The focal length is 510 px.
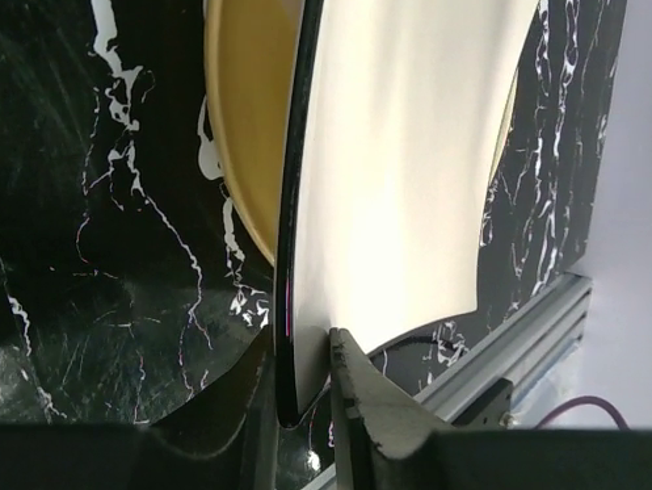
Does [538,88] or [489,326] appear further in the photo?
[489,326]

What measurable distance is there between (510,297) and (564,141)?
13.5cm

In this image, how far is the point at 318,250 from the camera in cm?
13.2

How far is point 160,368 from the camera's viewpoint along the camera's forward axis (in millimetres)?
182

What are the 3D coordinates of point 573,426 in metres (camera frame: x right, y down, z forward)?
(0.305, 0.223, 0.619)

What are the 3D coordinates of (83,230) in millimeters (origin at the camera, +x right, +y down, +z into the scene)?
(-73, -4, 152)

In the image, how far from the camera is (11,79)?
0.429 feet

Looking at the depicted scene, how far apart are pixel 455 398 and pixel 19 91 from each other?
353 mm

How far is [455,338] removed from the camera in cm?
35.6

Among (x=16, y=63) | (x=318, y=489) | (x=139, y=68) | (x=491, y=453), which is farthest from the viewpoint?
(x=318, y=489)

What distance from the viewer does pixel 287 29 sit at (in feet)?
0.600

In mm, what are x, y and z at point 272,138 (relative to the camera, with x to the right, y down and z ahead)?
(-19, -38, 186)

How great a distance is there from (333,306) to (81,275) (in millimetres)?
78

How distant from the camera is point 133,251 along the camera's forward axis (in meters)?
0.165

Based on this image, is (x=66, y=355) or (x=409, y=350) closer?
(x=66, y=355)

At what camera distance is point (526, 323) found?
0.481 metres

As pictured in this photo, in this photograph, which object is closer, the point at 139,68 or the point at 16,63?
the point at 16,63

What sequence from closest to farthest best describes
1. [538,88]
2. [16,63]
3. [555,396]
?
[16,63] < [538,88] < [555,396]

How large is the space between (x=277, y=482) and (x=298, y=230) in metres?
0.174

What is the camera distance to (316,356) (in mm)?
133

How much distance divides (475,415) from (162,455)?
1.298 ft

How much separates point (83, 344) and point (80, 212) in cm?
4.2

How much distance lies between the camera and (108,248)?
0.159m
